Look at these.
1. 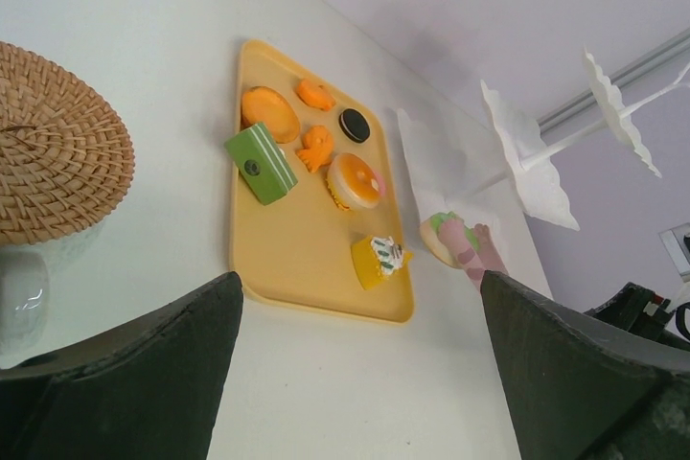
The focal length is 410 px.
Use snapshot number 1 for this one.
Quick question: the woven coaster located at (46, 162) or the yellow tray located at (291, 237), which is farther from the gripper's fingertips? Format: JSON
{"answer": "yellow tray"}

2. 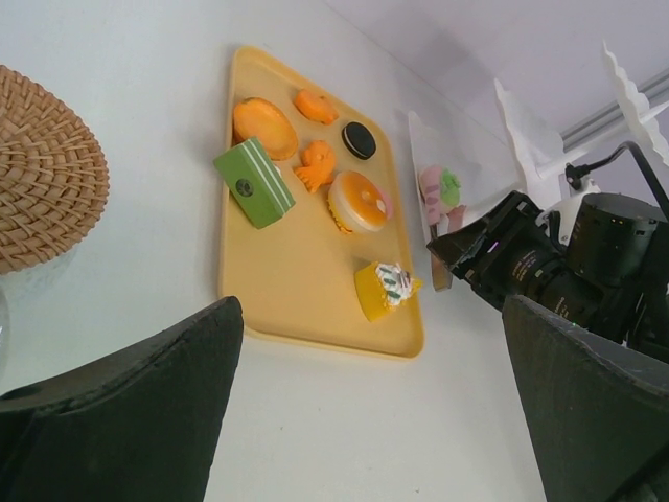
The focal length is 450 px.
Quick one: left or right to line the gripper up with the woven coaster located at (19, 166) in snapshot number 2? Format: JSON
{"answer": "left"}

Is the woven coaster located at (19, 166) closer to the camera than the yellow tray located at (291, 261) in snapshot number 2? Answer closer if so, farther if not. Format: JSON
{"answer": "closer"}

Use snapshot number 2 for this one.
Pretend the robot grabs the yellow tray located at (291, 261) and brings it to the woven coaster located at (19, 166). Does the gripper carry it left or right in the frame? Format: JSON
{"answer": "left"}

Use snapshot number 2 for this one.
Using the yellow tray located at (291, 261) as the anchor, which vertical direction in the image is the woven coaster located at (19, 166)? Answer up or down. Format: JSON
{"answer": "up"}

